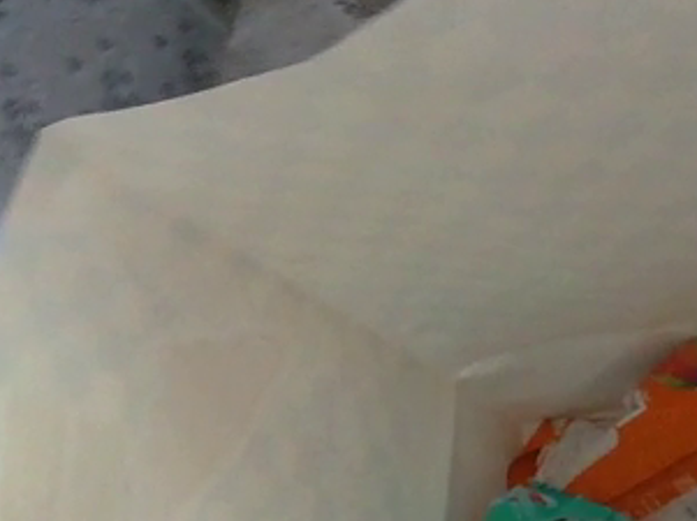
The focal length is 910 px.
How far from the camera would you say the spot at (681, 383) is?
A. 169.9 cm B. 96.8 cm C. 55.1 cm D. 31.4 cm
D. 31.4 cm
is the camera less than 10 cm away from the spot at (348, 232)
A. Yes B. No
B. No
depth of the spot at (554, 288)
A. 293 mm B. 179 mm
A. 293 mm
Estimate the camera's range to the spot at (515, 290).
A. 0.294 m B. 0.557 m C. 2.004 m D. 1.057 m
A. 0.294 m
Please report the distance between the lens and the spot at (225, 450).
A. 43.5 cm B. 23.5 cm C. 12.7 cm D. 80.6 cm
B. 23.5 cm
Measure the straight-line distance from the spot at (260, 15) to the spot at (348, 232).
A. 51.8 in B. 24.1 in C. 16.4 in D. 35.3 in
C. 16.4 in
